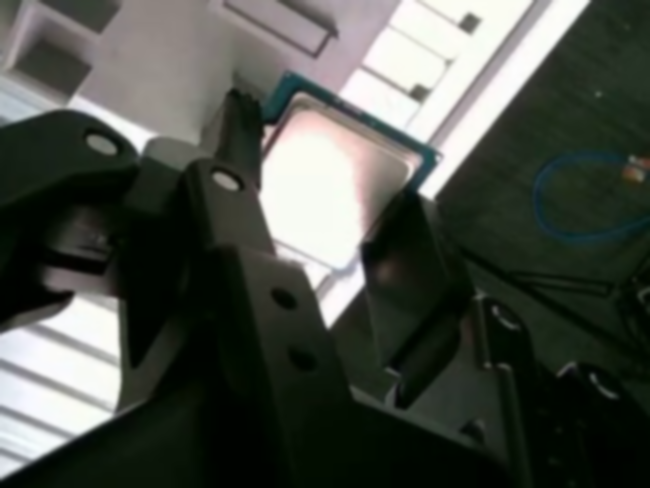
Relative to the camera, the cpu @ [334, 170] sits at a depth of 14.8 cm.
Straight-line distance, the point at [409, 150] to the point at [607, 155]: 128.3 cm.
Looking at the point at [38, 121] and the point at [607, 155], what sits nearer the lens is the point at [38, 121].
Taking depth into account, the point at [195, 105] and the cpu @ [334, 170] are 21.2 cm apart.
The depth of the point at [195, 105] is 34.3 cm.
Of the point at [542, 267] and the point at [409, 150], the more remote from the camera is the point at [542, 267].
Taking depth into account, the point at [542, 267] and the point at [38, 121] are 143.9 cm apart.
